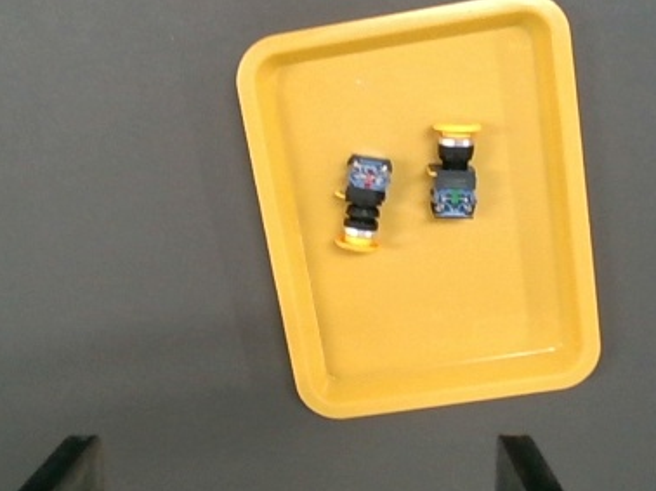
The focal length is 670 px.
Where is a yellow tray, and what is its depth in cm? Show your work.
Position in the image: (467, 311)
Endpoints: (395, 14), (462, 402)
Span in the image = sqrt((462 - 395)**2 + (402 - 14)**2) = 394 px
Physical span ~ 33.6 cm
Distance from the camera = focal length * physical span / span in the image = 670 * 33.6 / 394 = 57.1 cm
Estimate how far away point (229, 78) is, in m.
0.570
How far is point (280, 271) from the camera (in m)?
0.577
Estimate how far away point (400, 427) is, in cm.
63.0
